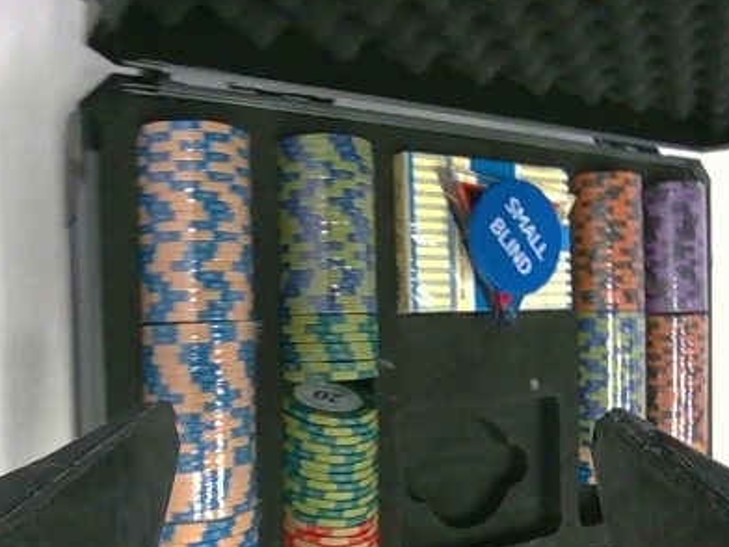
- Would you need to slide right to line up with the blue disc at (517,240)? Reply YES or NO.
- YES
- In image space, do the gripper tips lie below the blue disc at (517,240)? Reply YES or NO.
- YES
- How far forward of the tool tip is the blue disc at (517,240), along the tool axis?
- 14.4 cm
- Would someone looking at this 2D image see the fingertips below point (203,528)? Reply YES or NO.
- NO
